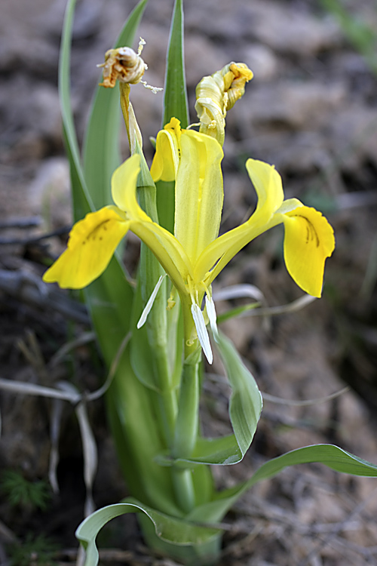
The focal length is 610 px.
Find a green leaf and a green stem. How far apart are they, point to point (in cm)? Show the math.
Green leaf: at (139, 438), depth: about 16.5 cm
Green stem: at (187, 414), depth: about 14.5 cm
Offset in the image plane: about 1.7 cm
Depth offset = 16.5 - 14.5 = 2.0 cm
Distance = sqrt(offset in the image plane^2 + depth offset^2) = sqrt(1.7^2 + 2.0^2) = 2.6 cm
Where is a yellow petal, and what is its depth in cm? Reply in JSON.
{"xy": [198, 193], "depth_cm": 13.2}
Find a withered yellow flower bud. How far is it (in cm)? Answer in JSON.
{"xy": [220, 97], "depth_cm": 13.4}
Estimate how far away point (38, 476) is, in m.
0.181
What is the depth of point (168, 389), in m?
0.151
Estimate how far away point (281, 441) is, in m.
0.227
